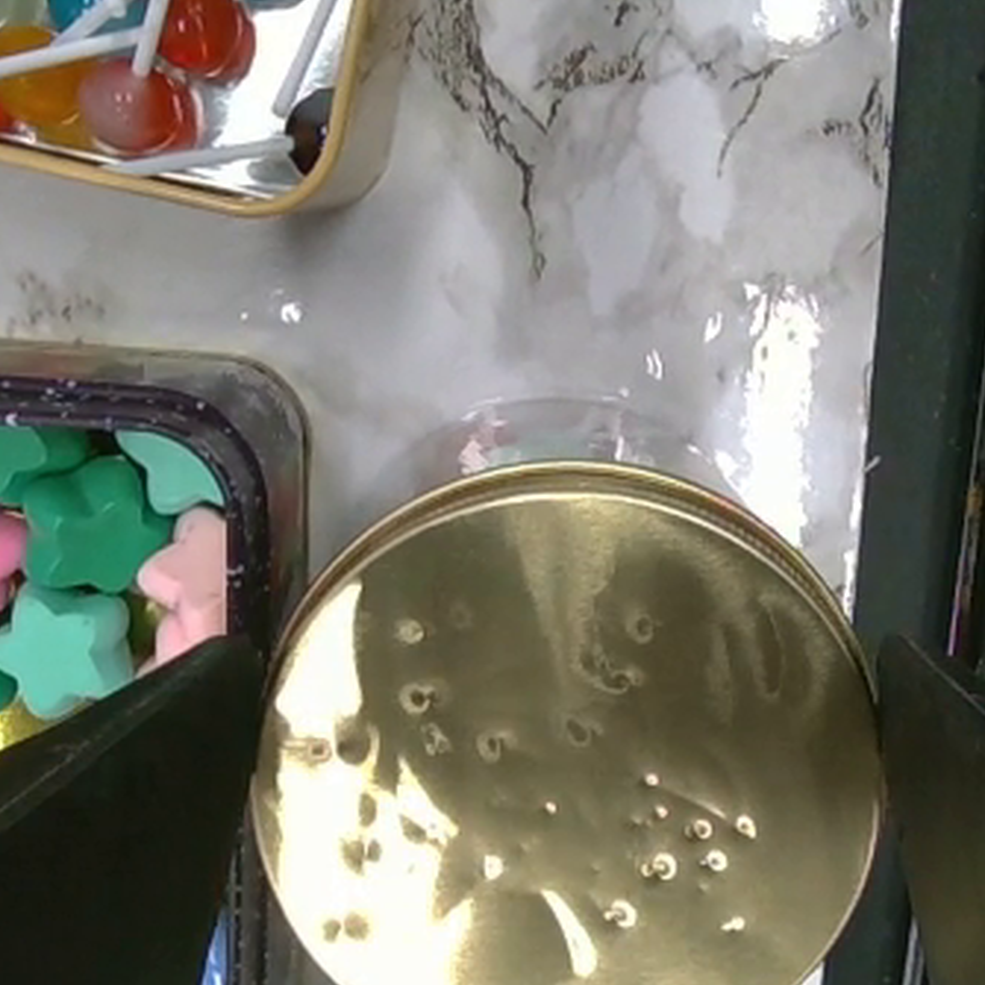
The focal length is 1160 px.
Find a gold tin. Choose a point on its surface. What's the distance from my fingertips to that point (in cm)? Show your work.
Where the fingertips would meet: at (573, 662), depth ~ 14.9 cm
Gold tin: at (566, 804), depth ~ 15.0 cm
Ahead = object depth - fingertip depth = 15.0 - 14.9 = 0.1 cm
Right of the fingertips ~ -0.1 cm
Down from the fingertips ~ 1.9 cm
Straight-line distance = sqrt(ahead**2 + right**2 + down**2) = sqrt(0.1**2 + (-0.1)**2 + 1.9**2) = 1.9 cm
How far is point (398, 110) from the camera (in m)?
0.189
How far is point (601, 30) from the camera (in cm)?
18.9
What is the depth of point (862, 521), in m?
0.218
